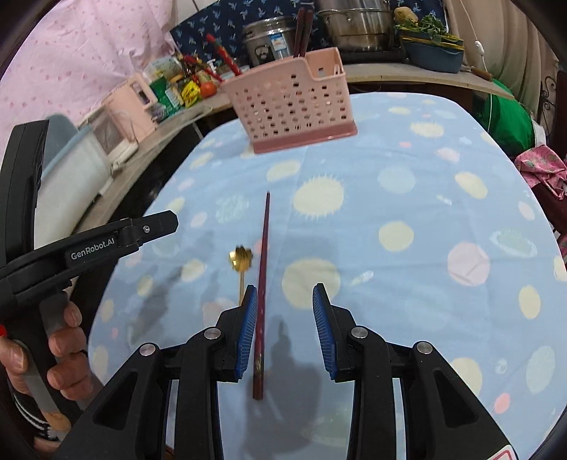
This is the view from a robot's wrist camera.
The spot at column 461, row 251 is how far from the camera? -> 16 centimetres
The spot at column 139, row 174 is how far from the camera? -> 42 centimetres
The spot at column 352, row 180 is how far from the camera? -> 25 centimetres
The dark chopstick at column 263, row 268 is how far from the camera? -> 22 centimetres
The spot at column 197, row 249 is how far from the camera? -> 27 centimetres
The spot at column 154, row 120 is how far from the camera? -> 63 centimetres
